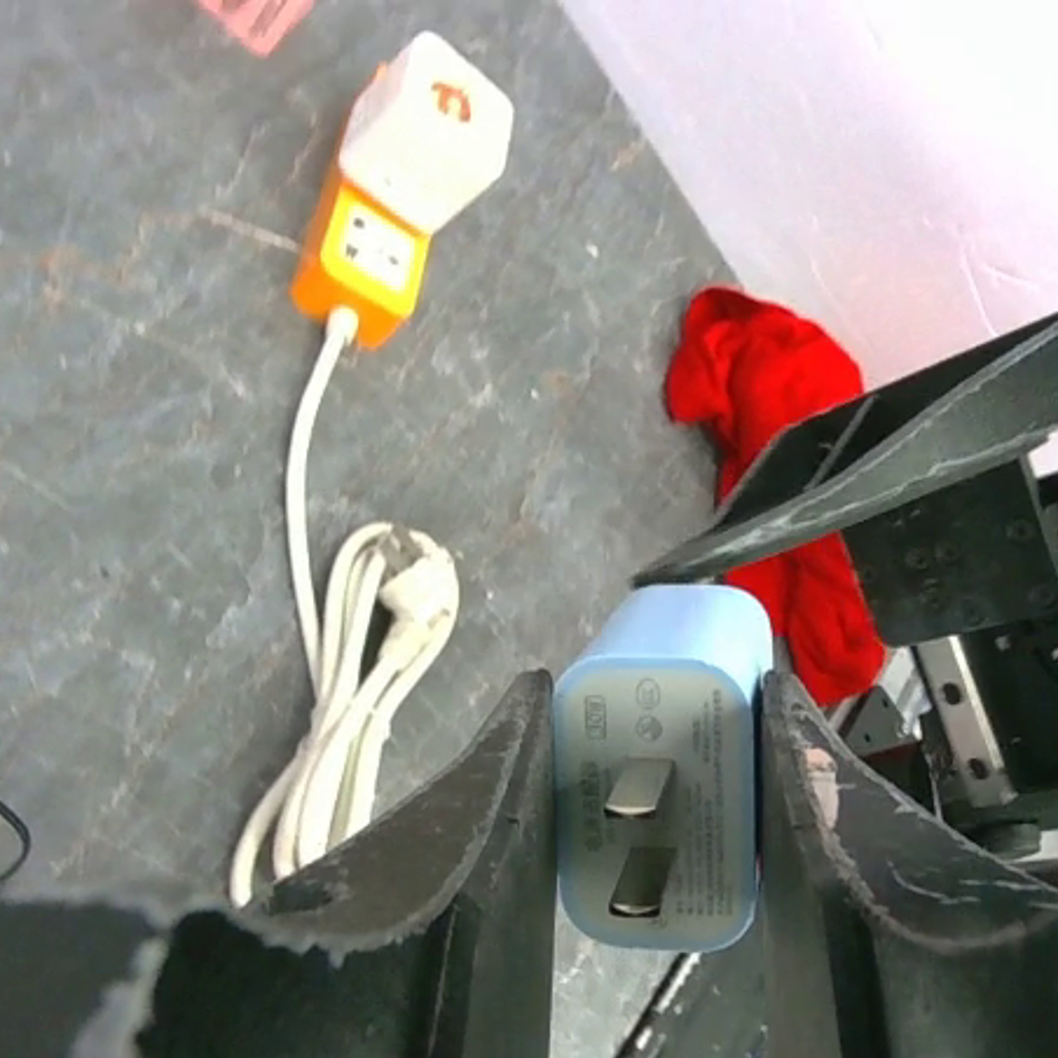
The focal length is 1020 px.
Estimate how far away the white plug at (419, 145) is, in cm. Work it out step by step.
Real size ≈ 7.7 cm
Edge pixels: (373, 198), (482, 75)
Size in the image = √((482 − 373)² + (198 − 75)²) = 164 px
Distance = focal length × real size ÷ size in the image = 1020 × 7.7 ÷ 164 = 47.9 cm
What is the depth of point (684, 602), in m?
0.155
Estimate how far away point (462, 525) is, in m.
0.494
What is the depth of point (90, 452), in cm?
37.8
